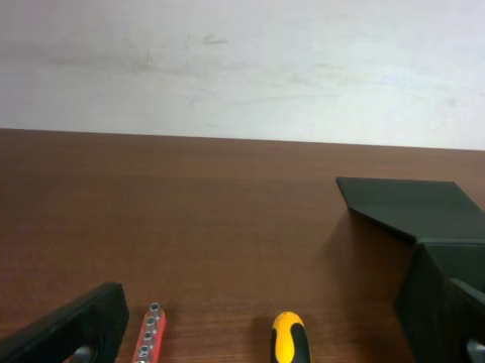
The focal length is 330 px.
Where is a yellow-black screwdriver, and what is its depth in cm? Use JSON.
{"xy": [290, 346], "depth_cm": 23.4}
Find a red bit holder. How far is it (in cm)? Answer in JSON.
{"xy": [154, 327], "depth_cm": 25.3}
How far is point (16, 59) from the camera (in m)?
0.52
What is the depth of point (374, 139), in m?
0.66
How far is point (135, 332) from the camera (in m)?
0.27
